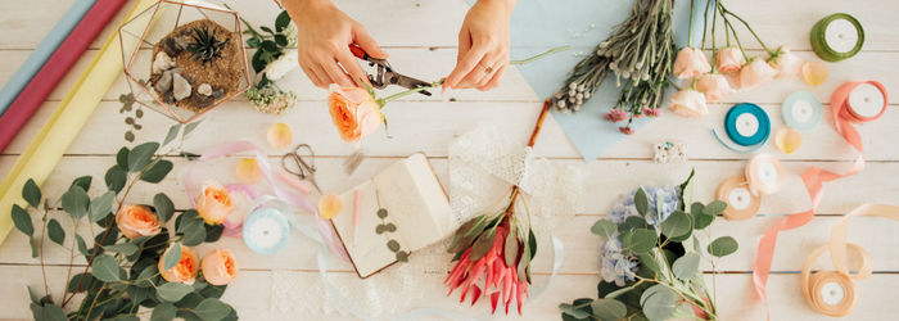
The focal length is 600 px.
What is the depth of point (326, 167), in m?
0.870
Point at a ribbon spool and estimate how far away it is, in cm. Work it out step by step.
Pixel: (745, 127)
Endpoints: (718, 140), (767, 116)
Size in pixels = √((767 − 718)² + (140 − 116)²) = 55 px
Actual size ≈ 7.8 cm
Depth = focal length × actual size ÷ size in pixels = 600 × 7.8 ÷ 55 = 85.1 cm
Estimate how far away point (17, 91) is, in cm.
87.1
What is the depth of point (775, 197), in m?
0.867
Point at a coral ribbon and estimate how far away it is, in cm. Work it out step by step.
Pixel: (817, 179)
Endpoints: (755, 292), (873, 81)
Size in pixels = √((873 − 755)² + (292 − 81)²) = 242 px
Actual size ≈ 34.4 cm
Depth = focal length × actual size ÷ size in pixels = 600 × 34.4 ÷ 242 = 85.3 cm
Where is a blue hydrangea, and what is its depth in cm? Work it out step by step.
Pixel: (655, 206)
Endpoints: (609, 215), (680, 197)
Size in pixels = √((680 − 609)² + (215 − 197)²) = 73 px
Actual size ≈ 9.8 cm
Depth = focal length × actual size ÷ size in pixels = 600 × 9.8 ÷ 73 = 80.5 cm
